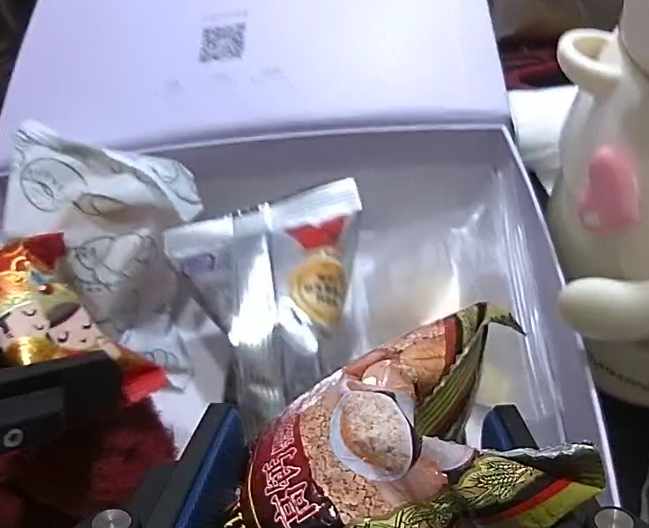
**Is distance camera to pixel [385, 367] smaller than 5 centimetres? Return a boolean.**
False

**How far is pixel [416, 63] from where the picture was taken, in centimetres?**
19.7

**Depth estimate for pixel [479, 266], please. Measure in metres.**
0.170

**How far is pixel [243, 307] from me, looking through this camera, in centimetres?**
14.8

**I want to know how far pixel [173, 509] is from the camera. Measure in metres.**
0.079

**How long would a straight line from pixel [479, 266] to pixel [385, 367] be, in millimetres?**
86

